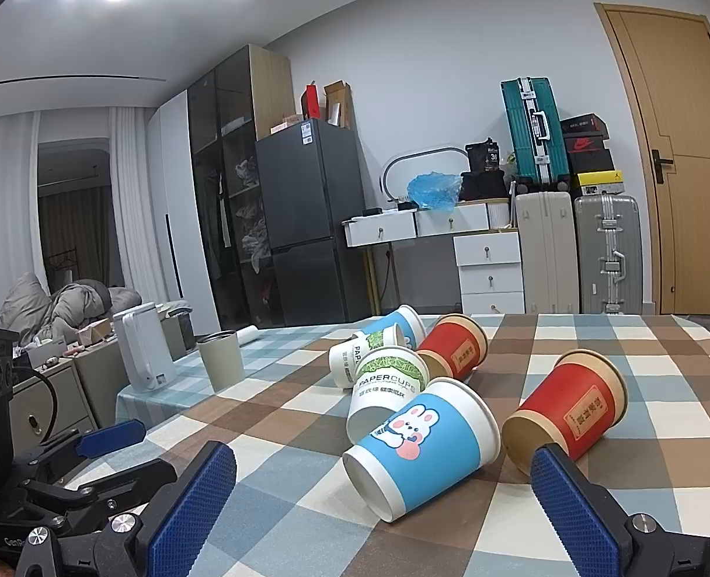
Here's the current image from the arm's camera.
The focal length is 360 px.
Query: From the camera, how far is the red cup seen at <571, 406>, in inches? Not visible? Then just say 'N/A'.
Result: 7.6
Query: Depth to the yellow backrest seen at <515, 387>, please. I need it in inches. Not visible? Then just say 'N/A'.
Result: N/A
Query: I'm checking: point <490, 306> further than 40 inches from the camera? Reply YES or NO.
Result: YES
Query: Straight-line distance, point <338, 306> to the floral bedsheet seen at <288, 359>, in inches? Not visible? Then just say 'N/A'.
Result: N/A
